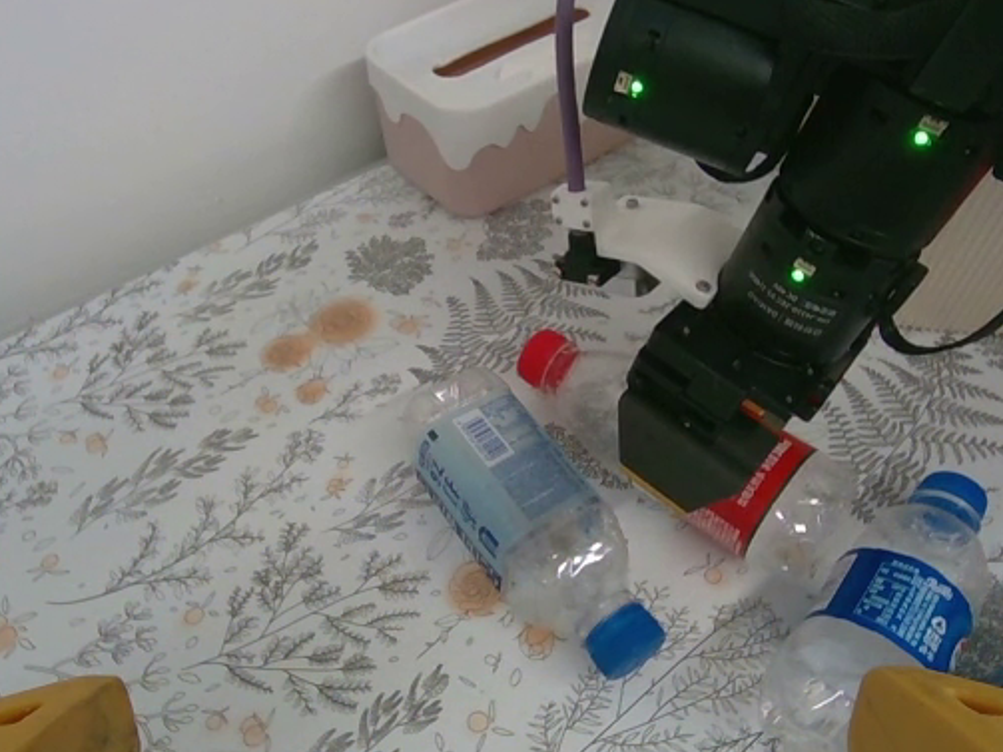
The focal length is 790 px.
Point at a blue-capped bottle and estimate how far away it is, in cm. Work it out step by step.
Pixel: (513, 509)
Edges: (434, 389), (641, 665)
Size in pixels = √((641 − 434)² + (665 − 389)²) = 345 px
Physical size ≈ 16.7 cm
Distance from the camera = focal length × physical size / size in pixels = 790 × 16.7 / 345 = 38.2 cm
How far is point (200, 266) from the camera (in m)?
0.542
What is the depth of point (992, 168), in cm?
23.9
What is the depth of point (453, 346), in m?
0.484
